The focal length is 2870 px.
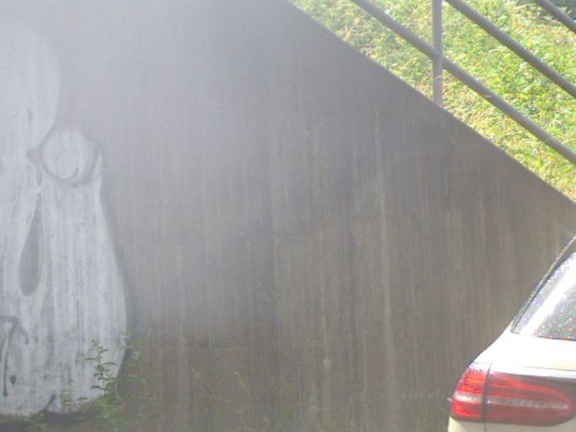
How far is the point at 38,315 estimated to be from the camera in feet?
45.1

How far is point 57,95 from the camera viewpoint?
13.9 m

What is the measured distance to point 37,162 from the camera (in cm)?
1373

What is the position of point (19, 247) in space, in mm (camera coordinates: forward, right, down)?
(13602, -1271, 150)

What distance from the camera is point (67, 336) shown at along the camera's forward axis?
1388cm

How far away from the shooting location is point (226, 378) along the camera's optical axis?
14744 mm

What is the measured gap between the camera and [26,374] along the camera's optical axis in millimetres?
13659

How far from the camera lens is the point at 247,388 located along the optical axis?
586 inches

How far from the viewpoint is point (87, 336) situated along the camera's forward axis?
14007 mm

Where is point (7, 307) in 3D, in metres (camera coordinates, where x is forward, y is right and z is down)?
(13.54, -1.32, 0.43)

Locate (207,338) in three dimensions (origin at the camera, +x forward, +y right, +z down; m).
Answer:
(14.69, -0.41, 0.62)

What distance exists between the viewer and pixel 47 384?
1373 cm
